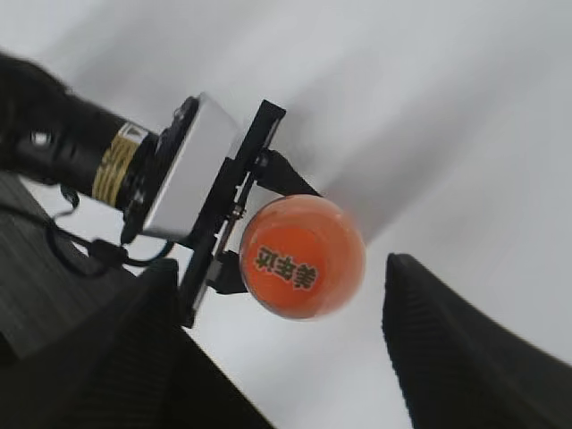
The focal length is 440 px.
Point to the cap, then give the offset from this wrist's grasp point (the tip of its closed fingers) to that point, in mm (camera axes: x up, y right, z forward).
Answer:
[303,257], offset (5, 6, 29)

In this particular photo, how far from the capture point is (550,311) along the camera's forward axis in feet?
1.141

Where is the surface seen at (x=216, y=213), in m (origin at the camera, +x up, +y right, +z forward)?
(-0.010, -0.045, 0.273)

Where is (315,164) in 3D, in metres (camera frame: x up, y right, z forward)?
(0.031, 0.024, 0.394)

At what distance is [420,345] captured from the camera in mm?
95

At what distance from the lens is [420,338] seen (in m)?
0.094

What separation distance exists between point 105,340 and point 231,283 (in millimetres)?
217

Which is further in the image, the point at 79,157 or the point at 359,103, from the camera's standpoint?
the point at 359,103

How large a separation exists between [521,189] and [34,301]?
1233 mm

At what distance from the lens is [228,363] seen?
0.392 meters

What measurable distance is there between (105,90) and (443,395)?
433 mm

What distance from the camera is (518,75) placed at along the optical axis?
1.222 ft

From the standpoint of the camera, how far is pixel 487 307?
1.171 ft

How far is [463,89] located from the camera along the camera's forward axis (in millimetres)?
379

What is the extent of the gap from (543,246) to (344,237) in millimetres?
247

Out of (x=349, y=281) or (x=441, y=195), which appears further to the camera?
(x=441, y=195)

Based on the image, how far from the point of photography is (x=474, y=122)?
0.374 meters

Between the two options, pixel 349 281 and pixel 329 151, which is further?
pixel 329 151
